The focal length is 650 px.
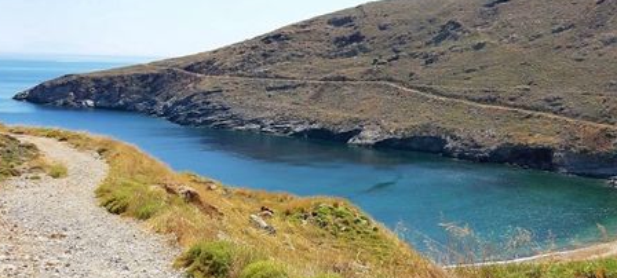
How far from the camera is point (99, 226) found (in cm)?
1976

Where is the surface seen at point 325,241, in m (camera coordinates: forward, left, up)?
(27.63, -0.73, -4.39)

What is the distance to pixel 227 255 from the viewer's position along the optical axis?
1259cm

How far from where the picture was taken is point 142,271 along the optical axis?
1334cm

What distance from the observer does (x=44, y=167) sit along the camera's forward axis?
111 ft

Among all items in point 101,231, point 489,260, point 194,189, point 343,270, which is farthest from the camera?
point 194,189

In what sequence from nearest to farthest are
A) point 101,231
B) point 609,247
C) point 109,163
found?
point 101,231
point 109,163
point 609,247

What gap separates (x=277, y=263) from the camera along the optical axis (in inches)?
450

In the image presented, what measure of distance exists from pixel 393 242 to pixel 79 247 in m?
16.3

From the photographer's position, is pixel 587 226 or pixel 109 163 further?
pixel 587 226

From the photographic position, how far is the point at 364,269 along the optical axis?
12319 millimetres

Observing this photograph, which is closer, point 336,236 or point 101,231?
point 101,231

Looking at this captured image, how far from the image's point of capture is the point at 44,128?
57.5 meters

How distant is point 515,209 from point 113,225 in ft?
205

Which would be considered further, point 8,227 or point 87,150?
point 87,150

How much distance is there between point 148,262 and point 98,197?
1250 centimetres

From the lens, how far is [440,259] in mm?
9552

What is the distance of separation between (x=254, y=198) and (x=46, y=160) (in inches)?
480

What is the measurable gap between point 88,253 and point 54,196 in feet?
39.0

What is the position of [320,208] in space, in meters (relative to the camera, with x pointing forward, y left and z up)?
(32.04, -0.57, -3.45)

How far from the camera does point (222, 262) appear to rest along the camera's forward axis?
40.8 feet

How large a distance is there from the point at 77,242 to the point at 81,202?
26.5 ft

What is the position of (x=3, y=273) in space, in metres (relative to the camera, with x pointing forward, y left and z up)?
(13.18, 6.28, -2.77)
